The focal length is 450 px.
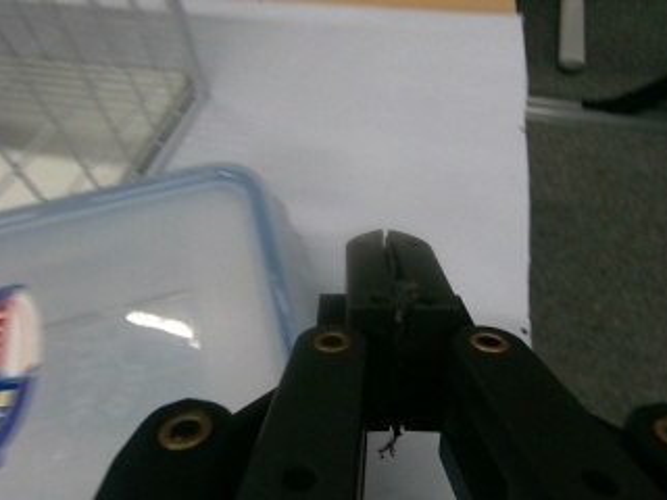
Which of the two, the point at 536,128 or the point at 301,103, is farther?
the point at 536,128

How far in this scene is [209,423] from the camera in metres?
0.06

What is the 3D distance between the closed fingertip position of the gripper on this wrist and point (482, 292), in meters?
0.11

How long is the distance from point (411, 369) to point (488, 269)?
142 millimetres

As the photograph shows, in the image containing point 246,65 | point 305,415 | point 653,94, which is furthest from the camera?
point 653,94

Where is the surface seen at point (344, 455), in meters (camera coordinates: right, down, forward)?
(0.001, 0.023, 0.052)

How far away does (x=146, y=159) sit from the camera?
0.806 ft

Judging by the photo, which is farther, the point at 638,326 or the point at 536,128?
the point at 536,128

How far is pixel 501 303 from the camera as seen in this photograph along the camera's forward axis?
7.84 inches

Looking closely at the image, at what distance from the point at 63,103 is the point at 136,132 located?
6.0cm

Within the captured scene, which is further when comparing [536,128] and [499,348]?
[536,128]

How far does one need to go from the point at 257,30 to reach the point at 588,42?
1.46 m

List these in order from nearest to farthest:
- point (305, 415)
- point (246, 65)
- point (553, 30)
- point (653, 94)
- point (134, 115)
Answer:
point (305, 415) < point (134, 115) < point (246, 65) < point (653, 94) < point (553, 30)

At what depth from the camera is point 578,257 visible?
38.35 inches

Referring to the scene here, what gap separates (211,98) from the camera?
0.29m

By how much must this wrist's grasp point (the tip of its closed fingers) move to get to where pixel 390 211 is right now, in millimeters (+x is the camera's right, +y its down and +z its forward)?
(19, -26, 119)

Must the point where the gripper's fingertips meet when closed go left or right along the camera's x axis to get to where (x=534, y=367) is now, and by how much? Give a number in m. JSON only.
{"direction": "right", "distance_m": 0.020}

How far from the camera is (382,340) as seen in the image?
80 mm

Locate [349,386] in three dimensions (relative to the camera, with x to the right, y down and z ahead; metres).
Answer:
(0.002, 0.019, 0.063)

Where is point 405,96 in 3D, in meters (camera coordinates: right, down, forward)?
(0.045, -0.096, 0.283)

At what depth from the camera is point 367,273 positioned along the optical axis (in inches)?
3.60

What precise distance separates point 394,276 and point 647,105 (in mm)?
1429

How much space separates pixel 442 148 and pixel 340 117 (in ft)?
0.21

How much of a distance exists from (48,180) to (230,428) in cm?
23.1

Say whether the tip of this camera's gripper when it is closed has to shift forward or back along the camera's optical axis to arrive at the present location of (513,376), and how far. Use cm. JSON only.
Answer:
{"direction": "back", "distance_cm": 4.8}

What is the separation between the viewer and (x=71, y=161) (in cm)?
24.4

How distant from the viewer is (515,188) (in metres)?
0.24
